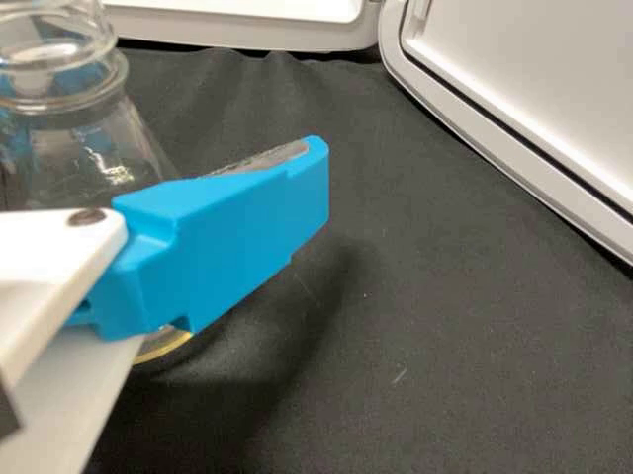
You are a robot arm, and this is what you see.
Q1. What's the distance to the spot at pixel <489, 171> from the camera position? Roughly is fine.
A1. 27 cm.

Q2. Calculate the distance from the spot at pixel <164, 131> to the spot at pixel <467, 152>. Roughly is fine.
A2. 20 cm.

Q3. What's the camera depth reading for the spot at pixel <467, 152>? Roughly is fine.
A3. 28 cm.

